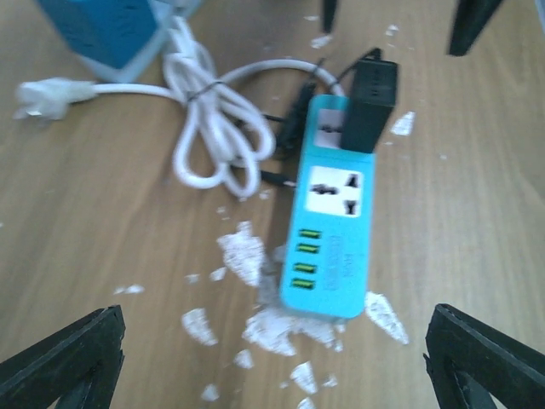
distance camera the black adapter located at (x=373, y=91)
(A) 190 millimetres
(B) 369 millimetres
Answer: A
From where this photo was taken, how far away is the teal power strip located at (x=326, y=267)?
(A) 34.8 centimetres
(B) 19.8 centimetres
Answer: B
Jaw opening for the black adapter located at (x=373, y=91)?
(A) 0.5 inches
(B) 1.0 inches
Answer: B
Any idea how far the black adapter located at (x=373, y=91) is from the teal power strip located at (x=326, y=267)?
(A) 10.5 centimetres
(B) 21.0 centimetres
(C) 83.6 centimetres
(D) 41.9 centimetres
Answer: A
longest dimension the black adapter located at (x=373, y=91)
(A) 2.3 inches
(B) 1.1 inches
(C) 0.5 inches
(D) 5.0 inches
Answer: A
